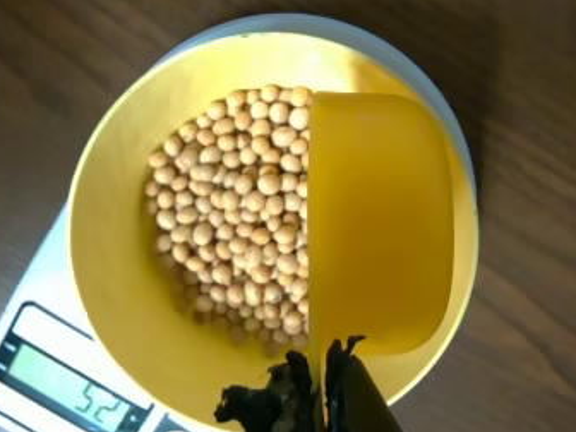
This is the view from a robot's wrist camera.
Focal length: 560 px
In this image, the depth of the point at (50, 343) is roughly 9 in.
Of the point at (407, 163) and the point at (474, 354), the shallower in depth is the point at (407, 163).
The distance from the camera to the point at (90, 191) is 7 in.
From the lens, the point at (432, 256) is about 5 in away.
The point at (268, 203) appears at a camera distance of 8 in.
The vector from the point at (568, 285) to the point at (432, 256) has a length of 6 in.
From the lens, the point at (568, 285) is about 10 in away.
